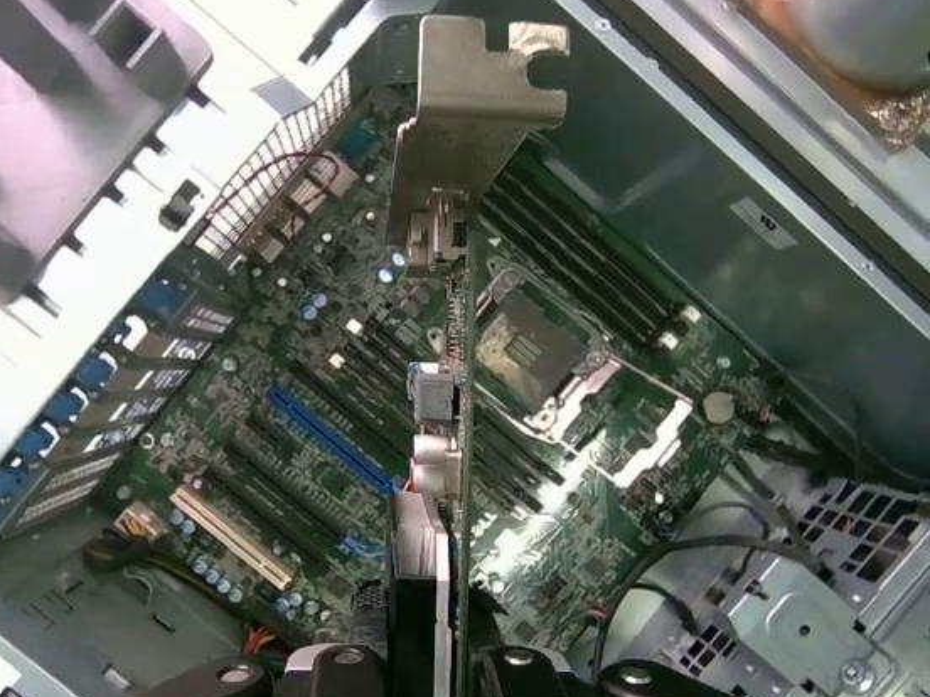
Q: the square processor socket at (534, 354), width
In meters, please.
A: 0.057m
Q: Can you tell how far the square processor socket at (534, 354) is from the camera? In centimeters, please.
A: 39.7cm
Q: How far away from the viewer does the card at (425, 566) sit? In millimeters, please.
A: 131mm
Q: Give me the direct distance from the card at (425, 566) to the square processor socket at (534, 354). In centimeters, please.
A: 28.5cm
